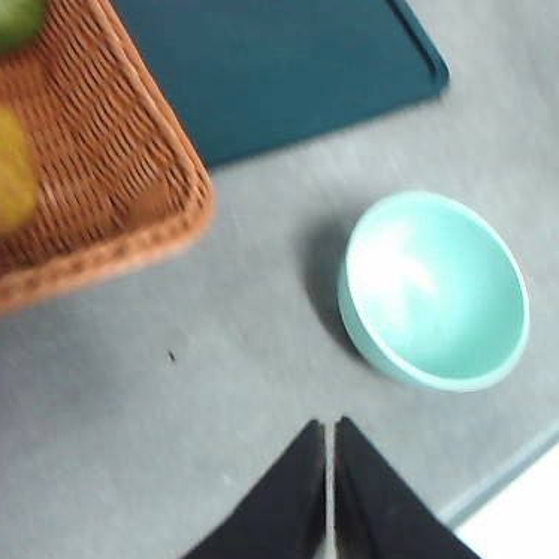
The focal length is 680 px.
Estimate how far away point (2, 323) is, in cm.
33.8
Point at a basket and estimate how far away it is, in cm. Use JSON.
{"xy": [23, 202], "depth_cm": 31.6}
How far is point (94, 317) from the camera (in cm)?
35.7
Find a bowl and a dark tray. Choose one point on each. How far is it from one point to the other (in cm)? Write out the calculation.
Bowl: at (435, 292), depth ≈ 45.8 cm
Dark tray: at (268, 42), depth ≈ 47.9 cm
Gap in the image plane ≈ 21.0 cm
Depth gap = 47.9 − 45.8 = 2.1 cm
Distance = √(gap in the image plane² + depth gap²) = √(21.0² + 2.1²) = 21.1 cm
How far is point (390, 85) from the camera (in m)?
0.51
